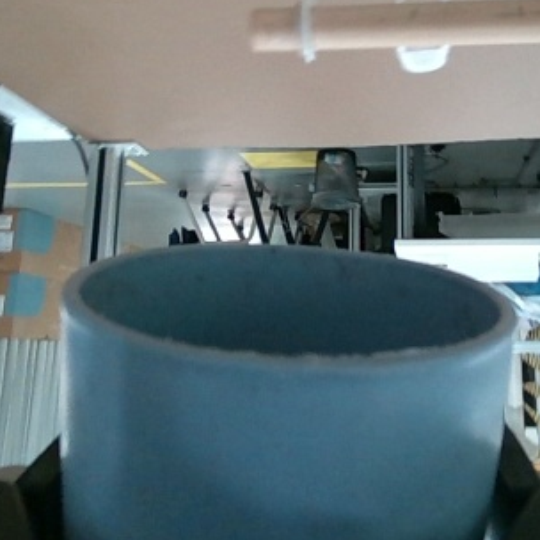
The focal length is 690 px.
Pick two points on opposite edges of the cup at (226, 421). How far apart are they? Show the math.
Physical span ≈ 6.4 cm
Opposite edges: (63, 421), (501, 421)
Span in the image = 501 - 63 = 438 px
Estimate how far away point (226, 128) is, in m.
0.867
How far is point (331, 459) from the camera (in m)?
0.083
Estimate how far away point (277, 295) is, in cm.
14.7
